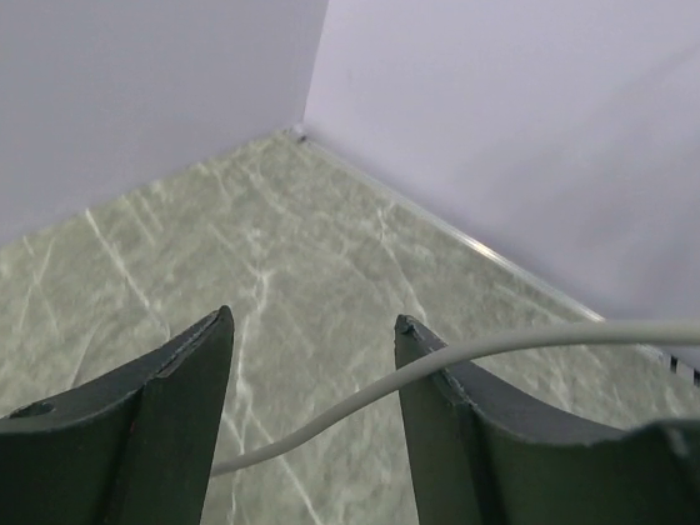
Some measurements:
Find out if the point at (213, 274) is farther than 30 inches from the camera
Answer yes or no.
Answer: no
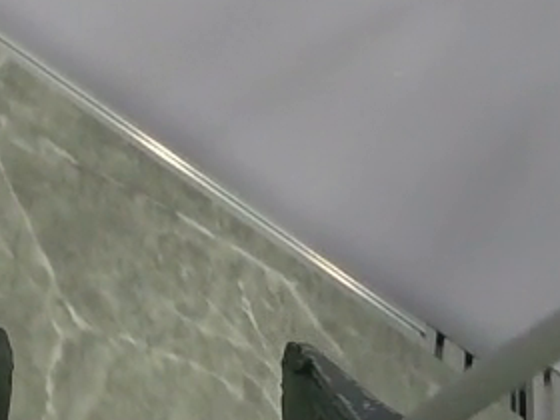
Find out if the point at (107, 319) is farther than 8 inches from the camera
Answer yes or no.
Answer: yes
